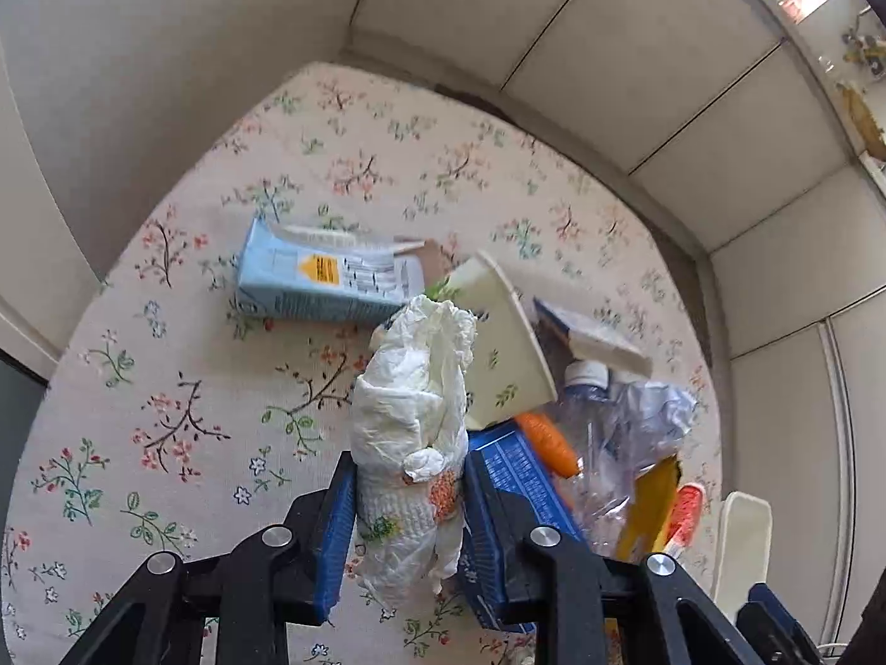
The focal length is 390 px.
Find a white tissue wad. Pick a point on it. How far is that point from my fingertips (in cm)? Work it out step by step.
Where the fingertips would meet: pixel (412, 470), depth ~ 13.1 cm
White tissue wad: pixel (408, 401), depth ~ 10.1 cm
Ahead = object depth - fingertip depth = 10.1 - 13.1 = -3.0 cm
Right of the fingertips ~ -0.1 cm
Down from the fingertips ~ -2.6 cm
Total distance = sqrt(ahead**2 + right**2 + down**2) = sqrt((-3.0)**2 + (-0.1)**2 + (-2.6)**2) = 4.0 cm
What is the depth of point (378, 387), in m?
0.102
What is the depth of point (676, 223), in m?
0.900
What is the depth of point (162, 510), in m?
0.165
